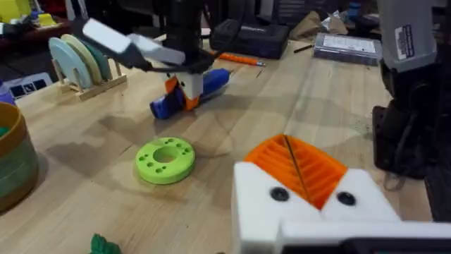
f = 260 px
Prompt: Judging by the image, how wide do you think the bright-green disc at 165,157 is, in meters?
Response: Best guess: 0.086 meters.

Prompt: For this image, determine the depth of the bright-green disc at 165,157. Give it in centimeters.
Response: About 41.0 centimeters.

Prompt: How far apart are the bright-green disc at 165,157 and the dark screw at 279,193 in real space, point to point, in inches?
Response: I'd say 12.4 inches.

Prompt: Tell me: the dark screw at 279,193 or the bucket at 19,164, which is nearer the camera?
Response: The dark screw is nearer the lens.

